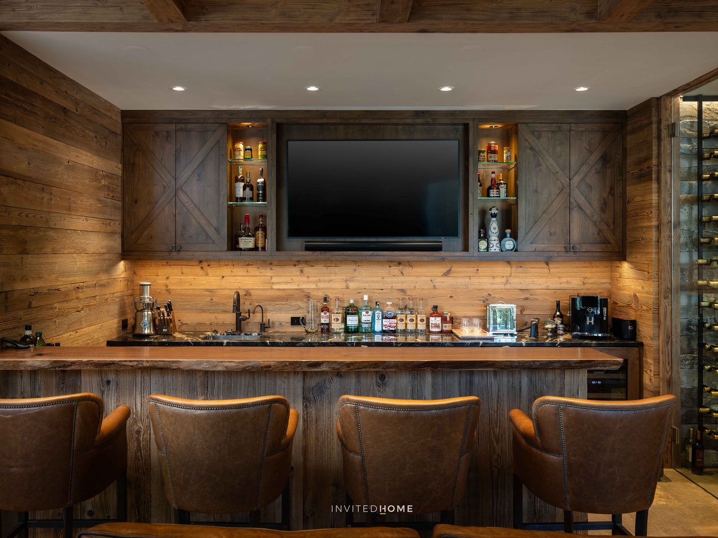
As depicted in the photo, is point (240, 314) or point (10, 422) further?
point (240, 314)

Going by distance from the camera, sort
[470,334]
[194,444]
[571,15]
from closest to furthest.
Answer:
[194,444], [571,15], [470,334]

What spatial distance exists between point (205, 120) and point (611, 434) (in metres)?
3.47

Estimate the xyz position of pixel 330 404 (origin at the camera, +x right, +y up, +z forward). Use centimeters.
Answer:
(-13, -63, 242)

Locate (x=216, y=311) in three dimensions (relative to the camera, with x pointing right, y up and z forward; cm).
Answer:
(-118, -36, 436)

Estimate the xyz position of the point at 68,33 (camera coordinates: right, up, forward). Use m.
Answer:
(-1.43, 1.16, 2.61)

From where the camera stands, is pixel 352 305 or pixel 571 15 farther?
pixel 352 305

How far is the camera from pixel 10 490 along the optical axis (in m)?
1.94

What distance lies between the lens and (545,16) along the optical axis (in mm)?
2403

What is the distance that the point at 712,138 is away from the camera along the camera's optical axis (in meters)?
3.37

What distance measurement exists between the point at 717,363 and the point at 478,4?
2716mm

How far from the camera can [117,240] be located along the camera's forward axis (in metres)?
3.99

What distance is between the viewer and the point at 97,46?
2774 millimetres

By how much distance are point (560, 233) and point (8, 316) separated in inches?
142

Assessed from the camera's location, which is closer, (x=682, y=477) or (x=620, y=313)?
(x=682, y=477)

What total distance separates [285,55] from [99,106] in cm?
161

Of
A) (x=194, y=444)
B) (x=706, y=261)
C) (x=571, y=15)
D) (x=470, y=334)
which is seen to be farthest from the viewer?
(x=470, y=334)

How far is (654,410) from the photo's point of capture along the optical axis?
1818 millimetres

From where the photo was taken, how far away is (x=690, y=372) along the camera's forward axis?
346 centimetres

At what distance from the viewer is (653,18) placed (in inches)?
93.8

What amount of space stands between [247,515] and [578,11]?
9.18 feet

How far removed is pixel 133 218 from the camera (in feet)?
13.3

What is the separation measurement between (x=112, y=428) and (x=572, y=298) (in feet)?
11.3
